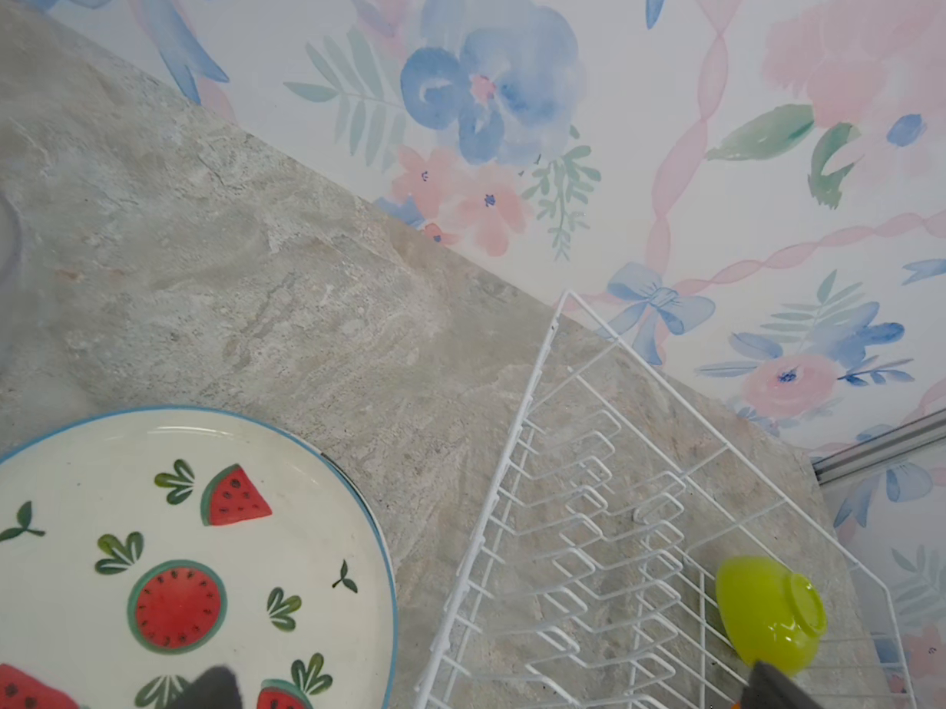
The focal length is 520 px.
To end up at the dish rack at (583,664), does the fruit-printed plate at (163,546) have to move farther from the camera or closer to it? Farther
For reaching the dish rack at (583,664), does the fruit-printed plate at (163,546) go up or down in the picture? Down
Tell me whether the dish rack at (583,664) is left or right of the fruit-printed plate at (163,546) in the image. Right
